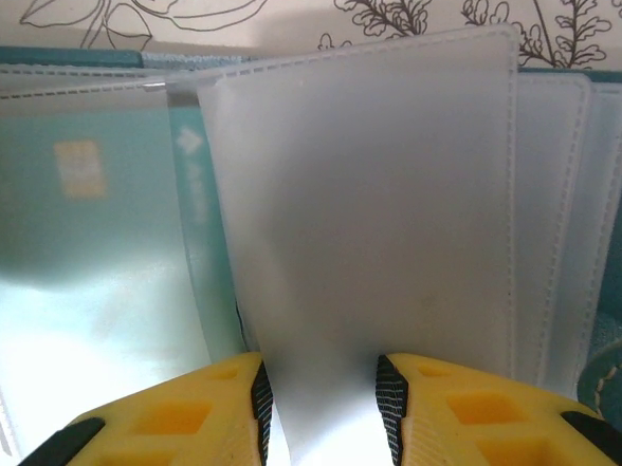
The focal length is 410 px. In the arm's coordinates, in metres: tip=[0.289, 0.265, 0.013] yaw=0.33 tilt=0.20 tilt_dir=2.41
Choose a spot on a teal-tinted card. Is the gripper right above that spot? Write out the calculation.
Teal-tinted card: pixel (90, 235)
Spot straight below the gripper: (329, 369)
Gap right in the image ≈ -0.046 m
Gap up in the image ≈ 0.035 m
Image right, in the arm's axes = (cos(yaw), sin(yaw)) = (cos(0.33), sin(0.33)) = (0.946, 0.324)
Image up, in the arm's axes = (-sin(yaw), cos(yaw)) = (-0.324, 0.946)
Move = gap right × image right + gap up × image up = -0.046 × (0.946, 0.324) + 0.035 × (-0.324, 0.946) = (-0.055, 0.018) m
New position = tip + move = (0.289, 0.265) + (-0.055, 0.018) = (0.234, 0.283) m
Distance to move = √((-0.055)² + 0.018²) = 0.058 m
Lined up (within 0.02 m)? 0.058 ≥ 0.02, so no
